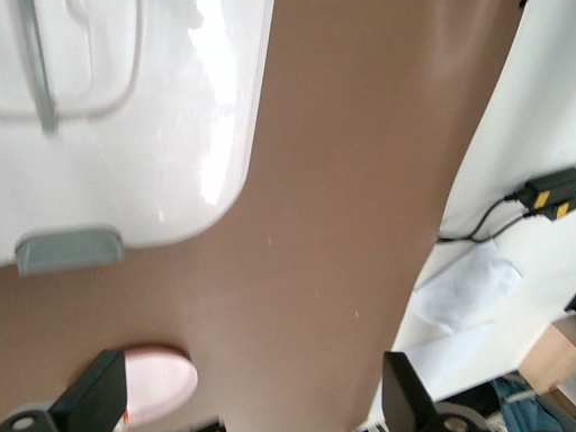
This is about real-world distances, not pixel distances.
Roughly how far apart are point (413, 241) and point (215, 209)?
470 mm

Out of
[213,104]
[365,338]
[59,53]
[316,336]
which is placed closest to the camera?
[59,53]

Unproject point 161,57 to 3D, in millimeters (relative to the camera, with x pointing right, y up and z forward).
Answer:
(-67, 83, 227)

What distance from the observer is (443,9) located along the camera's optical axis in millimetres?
449

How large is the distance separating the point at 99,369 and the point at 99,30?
16.0 cm

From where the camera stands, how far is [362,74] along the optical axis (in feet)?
1.522

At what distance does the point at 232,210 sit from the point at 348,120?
171 mm

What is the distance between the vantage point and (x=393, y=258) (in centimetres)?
71.3

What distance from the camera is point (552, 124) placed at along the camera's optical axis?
65.4 cm

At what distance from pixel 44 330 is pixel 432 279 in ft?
2.092

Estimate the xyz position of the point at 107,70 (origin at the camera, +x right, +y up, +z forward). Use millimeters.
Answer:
(-93, 75, 221)

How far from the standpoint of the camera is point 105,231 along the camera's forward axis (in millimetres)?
283

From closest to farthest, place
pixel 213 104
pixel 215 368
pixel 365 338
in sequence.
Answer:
pixel 213 104
pixel 215 368
pixel 365 338

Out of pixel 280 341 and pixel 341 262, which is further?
pixel 280 341

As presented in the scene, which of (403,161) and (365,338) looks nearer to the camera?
(403,161)

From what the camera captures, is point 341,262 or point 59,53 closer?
point 59,53

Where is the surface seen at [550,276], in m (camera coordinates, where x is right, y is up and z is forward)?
(0.614, -0.141, 1.022)

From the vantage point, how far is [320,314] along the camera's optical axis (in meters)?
0.740

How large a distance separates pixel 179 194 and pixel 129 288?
0.975 feet

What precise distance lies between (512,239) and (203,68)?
30.30 inches

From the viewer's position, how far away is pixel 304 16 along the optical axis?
15.72 inches

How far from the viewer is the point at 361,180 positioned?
56.9 centimetres

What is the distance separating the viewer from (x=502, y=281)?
3.019 feet
